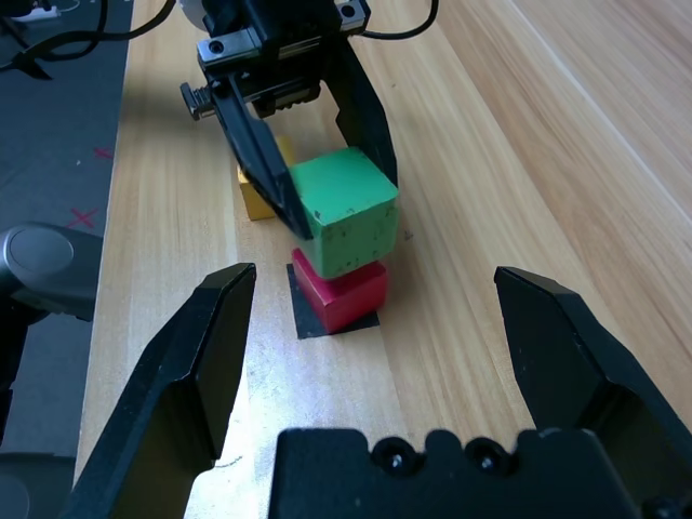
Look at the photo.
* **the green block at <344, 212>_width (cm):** 4
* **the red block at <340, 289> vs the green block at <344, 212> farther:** red block
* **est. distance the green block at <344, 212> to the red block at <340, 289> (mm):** 55
